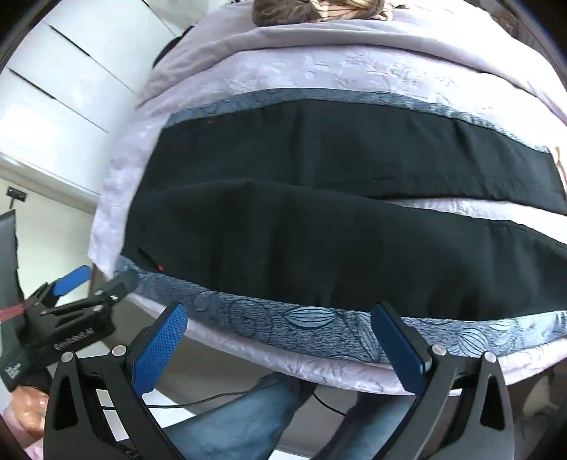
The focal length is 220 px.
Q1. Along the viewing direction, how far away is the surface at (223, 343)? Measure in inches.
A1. Roughly 9.7 in

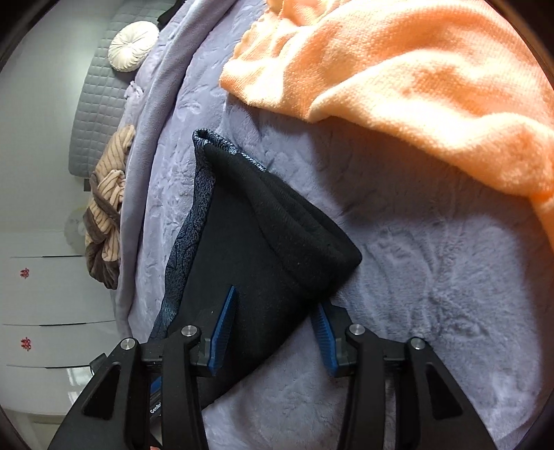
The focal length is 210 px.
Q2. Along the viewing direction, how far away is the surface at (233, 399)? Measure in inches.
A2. Roughly 6.0 in

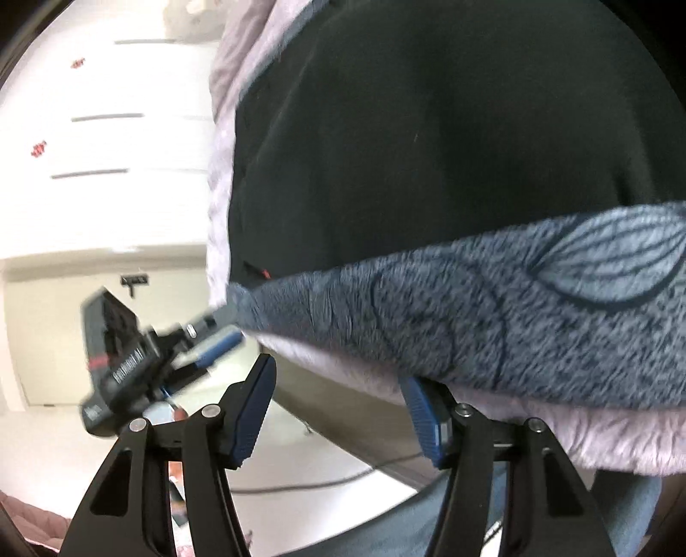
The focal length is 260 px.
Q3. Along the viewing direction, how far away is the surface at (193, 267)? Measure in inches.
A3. Roughly 57.2 in

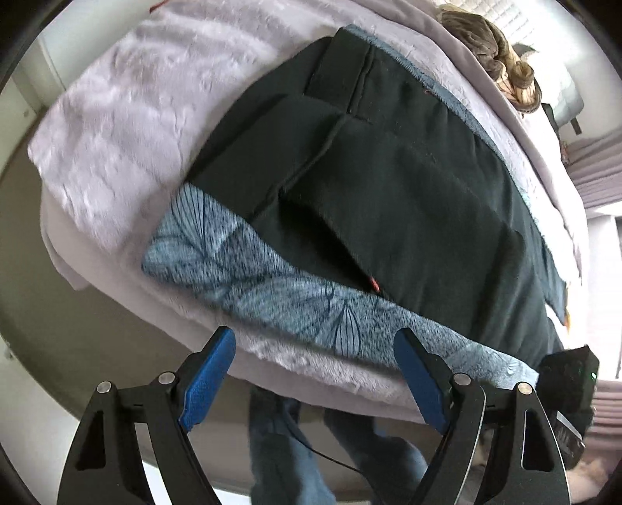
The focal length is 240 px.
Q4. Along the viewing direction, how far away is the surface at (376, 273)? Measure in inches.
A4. Roughly 6.2 in

